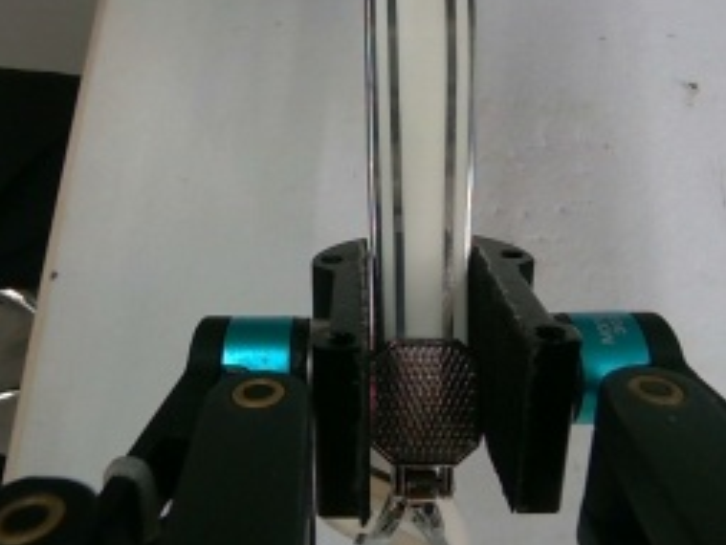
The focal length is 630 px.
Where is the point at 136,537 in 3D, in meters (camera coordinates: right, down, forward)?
(-0.022, 0.026, 0.061)

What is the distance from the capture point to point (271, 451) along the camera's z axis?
6.0 cm

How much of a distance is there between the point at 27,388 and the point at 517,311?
201 mm

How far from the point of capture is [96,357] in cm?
22.3

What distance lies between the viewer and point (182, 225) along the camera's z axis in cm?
24.1

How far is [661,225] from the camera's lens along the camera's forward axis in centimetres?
25.0

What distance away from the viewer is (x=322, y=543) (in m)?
0.207

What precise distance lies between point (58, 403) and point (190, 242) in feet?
0.242

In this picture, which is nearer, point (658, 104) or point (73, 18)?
point (658, 104)

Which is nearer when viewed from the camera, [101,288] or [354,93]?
[101,288]

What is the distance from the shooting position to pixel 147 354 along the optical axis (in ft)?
0.735

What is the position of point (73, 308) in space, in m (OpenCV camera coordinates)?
(-0.107, 0.013, 0.229)

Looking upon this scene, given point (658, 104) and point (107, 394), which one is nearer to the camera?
point (107, 394)

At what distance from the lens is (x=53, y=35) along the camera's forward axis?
995 mm

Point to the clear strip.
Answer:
[420,141]

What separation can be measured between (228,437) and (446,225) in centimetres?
3.8

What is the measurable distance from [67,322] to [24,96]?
0.228 m

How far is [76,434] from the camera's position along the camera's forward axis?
214 millimetres
